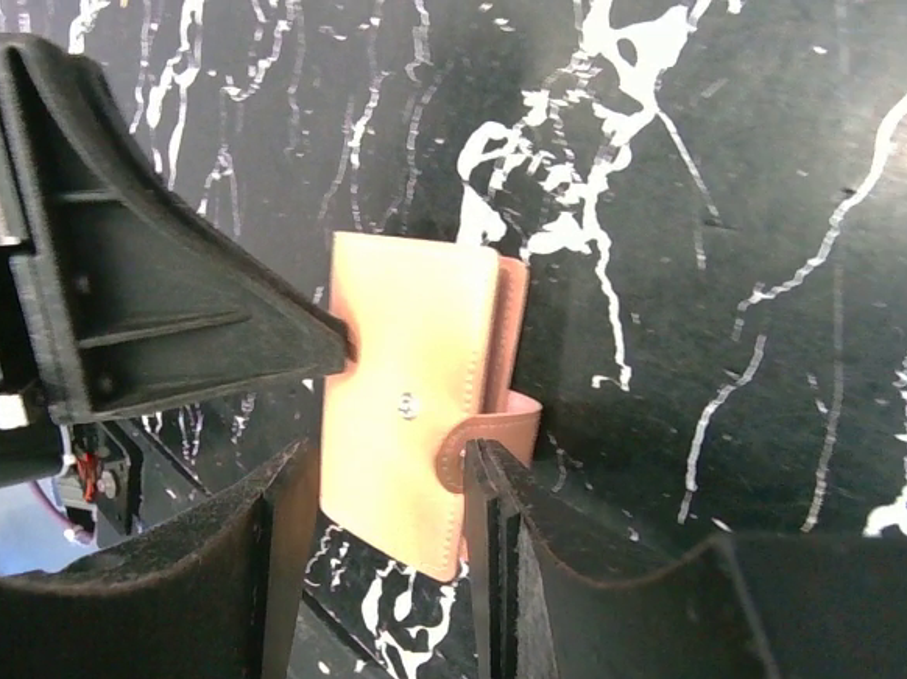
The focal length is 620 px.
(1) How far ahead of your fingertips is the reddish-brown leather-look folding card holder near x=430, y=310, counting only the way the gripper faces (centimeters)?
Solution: 5.3 centimeters.
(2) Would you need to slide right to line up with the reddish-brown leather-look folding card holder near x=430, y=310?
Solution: Yes.
